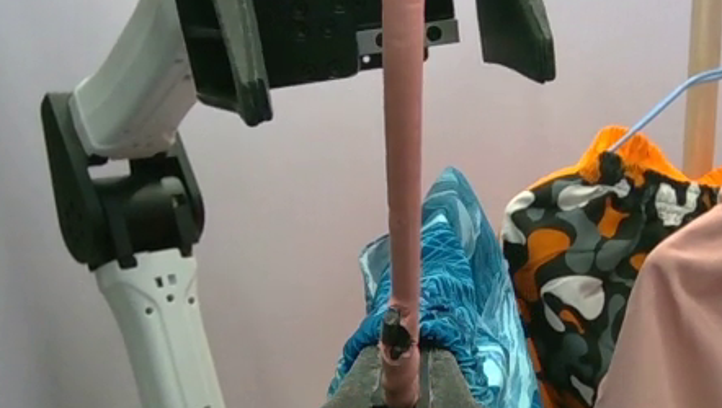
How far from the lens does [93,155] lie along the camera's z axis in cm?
53.2

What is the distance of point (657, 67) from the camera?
0.880 meters

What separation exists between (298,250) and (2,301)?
316 mm

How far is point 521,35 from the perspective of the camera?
20.9 centimetres

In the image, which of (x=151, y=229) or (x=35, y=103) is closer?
(x=151, y=229)

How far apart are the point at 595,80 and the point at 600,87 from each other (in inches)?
0.41

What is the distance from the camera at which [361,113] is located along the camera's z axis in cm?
83.1

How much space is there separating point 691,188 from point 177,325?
0.386m

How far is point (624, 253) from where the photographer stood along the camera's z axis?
18.17 inches

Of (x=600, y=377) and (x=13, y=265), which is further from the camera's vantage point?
(x=13, y=265)

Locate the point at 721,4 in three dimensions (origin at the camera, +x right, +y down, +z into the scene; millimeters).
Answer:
(287, -160, 549)

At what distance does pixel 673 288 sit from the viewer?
0.337 m

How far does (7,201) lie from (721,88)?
0.860 metres

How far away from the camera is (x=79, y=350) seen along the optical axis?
2.657 feet

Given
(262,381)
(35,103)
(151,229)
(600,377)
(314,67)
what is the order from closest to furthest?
(314,67)
(600,377)
(151,229)
(35,103)
(262,381)

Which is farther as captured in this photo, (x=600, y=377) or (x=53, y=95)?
(x=53, y=95)

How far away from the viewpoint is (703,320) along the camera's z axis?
34.4 centimetres

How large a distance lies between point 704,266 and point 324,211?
545mm

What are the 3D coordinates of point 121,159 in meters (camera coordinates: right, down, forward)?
(-0.171, -0.031, 0.538)

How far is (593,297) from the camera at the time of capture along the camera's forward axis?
0.454m

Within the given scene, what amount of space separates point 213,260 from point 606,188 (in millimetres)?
497

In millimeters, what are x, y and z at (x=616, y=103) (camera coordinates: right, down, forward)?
(324, -127, 878)

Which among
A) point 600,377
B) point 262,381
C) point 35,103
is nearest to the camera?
point 600,377
